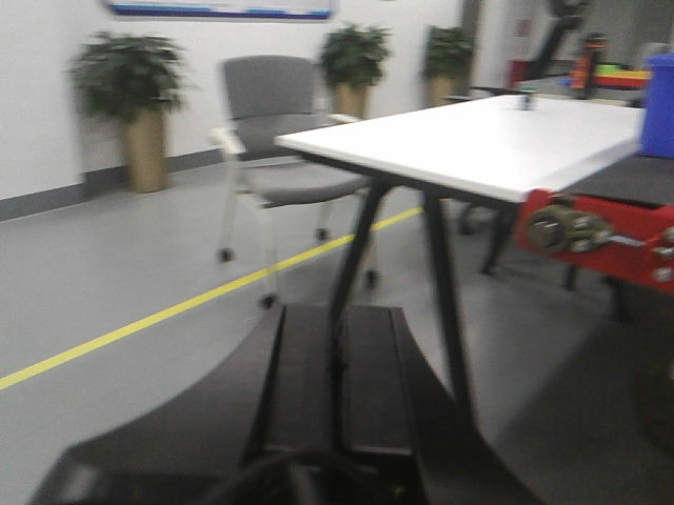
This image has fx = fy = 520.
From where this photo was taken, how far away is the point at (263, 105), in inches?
91.0 inches
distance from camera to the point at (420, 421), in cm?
8.2 centimeters
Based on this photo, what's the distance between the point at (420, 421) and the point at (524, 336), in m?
1.800 meters
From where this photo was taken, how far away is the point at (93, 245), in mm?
2511 millimeters
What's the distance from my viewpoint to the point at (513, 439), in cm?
130.9 centimeters
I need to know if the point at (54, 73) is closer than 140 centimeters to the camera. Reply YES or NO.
NO
